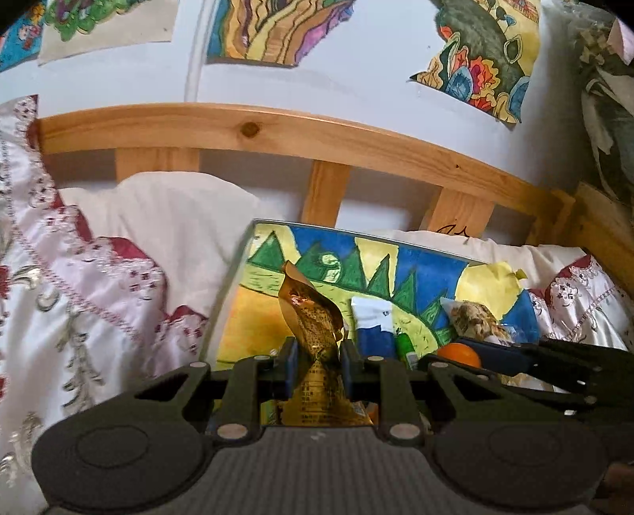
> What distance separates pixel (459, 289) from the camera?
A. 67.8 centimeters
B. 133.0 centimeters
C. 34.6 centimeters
C.
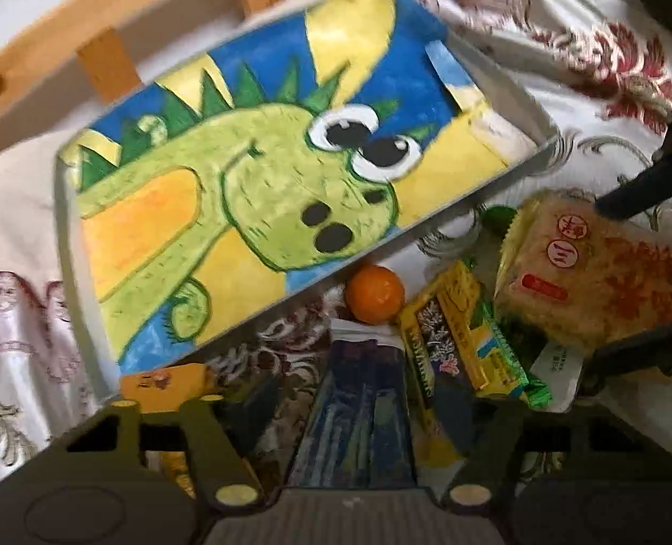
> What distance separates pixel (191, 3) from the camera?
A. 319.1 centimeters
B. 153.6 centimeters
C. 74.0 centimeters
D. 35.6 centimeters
D.
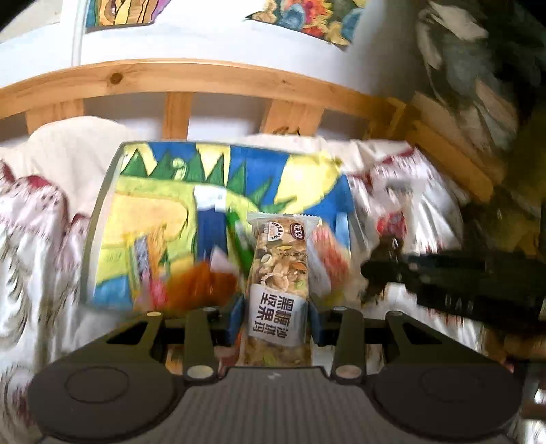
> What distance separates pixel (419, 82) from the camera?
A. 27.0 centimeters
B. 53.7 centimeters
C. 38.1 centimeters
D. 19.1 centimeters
B.
